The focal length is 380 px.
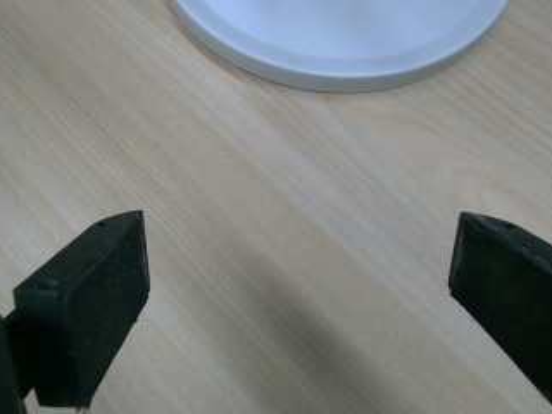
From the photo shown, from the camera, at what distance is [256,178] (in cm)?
17.8

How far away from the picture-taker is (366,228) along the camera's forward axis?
0.173 metres

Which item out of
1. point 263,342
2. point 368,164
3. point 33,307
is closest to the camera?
point 33,307

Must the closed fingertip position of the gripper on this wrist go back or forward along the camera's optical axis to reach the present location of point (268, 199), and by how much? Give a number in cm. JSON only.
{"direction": "forward", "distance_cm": 6.3}

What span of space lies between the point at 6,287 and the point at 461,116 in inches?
9.02

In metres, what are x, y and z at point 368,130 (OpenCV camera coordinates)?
(0.046, -0.038, 0.189)

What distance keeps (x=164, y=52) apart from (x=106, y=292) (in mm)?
162

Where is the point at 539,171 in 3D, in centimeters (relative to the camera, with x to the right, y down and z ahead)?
(12.9, -1.7, 18.5)

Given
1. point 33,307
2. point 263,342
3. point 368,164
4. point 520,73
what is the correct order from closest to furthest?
1. point 33,307
2. point 263,342
3. point 368,164
4. point 520,73

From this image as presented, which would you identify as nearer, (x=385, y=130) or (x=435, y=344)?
(x=435, y=344)

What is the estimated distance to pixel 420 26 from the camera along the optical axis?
196 millimetres

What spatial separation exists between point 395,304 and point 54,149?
0.175 meters

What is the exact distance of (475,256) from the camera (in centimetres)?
9.1

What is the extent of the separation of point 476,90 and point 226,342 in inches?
7.00

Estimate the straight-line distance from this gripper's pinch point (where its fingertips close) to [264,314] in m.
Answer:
0.062

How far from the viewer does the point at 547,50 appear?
209 mm

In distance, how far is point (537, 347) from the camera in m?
0.075

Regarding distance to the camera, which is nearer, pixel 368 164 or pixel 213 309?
pixel 213 309

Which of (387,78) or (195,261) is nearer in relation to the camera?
(195,261)

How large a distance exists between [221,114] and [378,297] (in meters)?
0.114

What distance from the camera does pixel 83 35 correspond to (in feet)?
0.656

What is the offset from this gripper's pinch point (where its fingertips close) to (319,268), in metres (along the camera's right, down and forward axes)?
(0.013, 0.021, 0.054)

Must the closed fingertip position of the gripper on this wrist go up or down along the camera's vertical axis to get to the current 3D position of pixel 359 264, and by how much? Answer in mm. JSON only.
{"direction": "down", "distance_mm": 19}

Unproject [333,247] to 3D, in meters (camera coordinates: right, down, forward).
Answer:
(0.026, 0.018, 0.169)

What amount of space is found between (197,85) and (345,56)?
77 millimetres

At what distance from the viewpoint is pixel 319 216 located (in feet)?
0.569

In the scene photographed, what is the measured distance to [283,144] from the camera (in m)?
0.184
